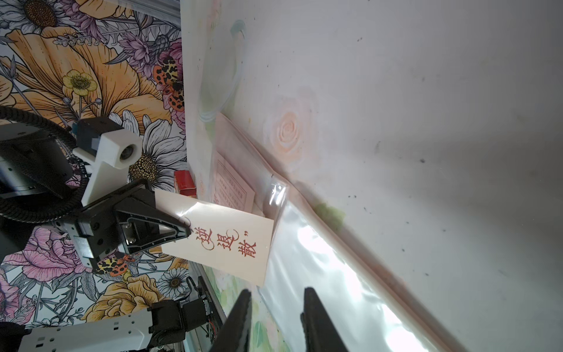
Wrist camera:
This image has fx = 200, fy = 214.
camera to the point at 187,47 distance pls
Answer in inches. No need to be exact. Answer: The camera is 21 inches from the point at 187,47.
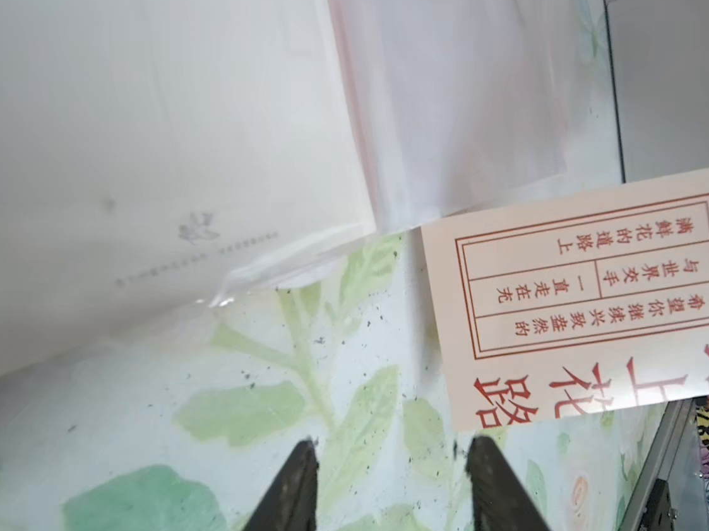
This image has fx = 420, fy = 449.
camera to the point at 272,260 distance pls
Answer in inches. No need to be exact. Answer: The camera is 5 inches from the point at 272,260.
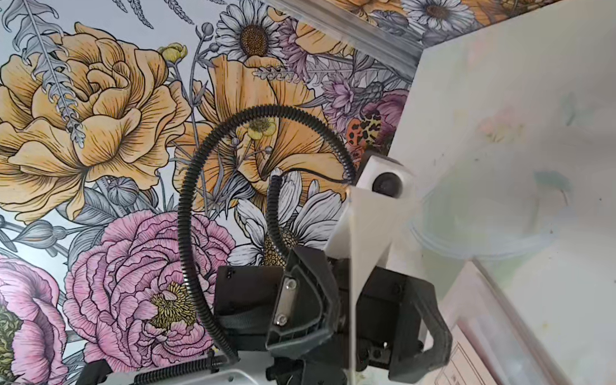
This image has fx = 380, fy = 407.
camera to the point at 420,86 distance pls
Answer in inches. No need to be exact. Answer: The camera is 26 inches from the point at 420,86.
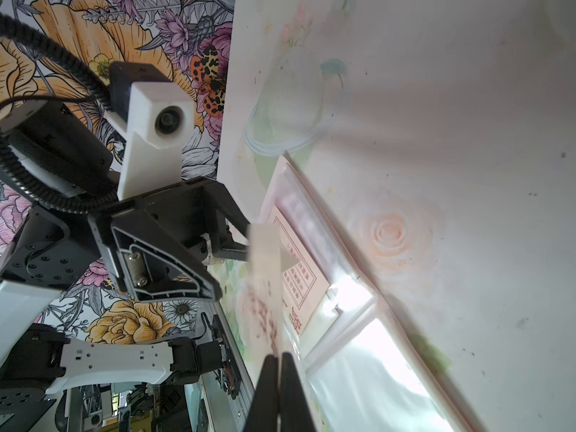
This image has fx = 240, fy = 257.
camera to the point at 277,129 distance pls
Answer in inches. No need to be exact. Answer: The camera is 15 inches from the point at 277,129.
